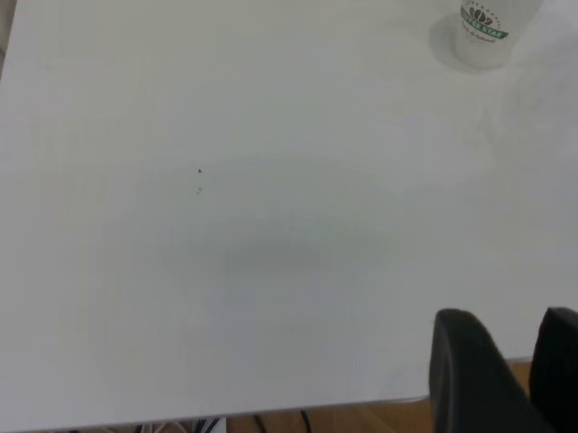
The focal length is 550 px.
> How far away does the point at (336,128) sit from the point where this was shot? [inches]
Estimated at 22.4 inches.
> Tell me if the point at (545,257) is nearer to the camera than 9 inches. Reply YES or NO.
NO.
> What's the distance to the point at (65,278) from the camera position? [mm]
Somewhere near 500 millimetres.
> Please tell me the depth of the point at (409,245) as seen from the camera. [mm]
The camera is 510 millimetres from the point at (409,245).
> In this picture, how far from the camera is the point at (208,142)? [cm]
The point at (208,142) sits about 56.4 centimetres away.
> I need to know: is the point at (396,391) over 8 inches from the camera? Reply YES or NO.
YES.
